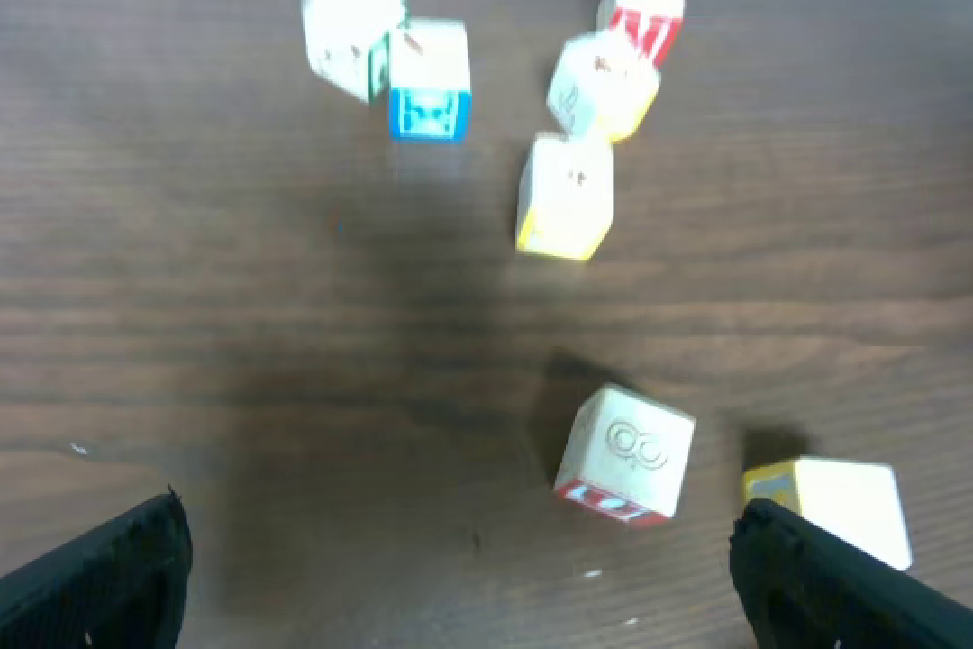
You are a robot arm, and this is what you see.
1. If I'm facing the camera, should I look to my right or left of the number-one block at pixel (431, 98) to find the pale cube at pixel (604, 87)?
left
2. If someone meant to list the pale cube at pixel (604, 87) and the number-one block at pixel (431, 98) from left to right but mistakenly went right to left, which would they name first, the number-one block at pixel (431, 98) or the pale cube at pixel (604, 87)?
the pale cube
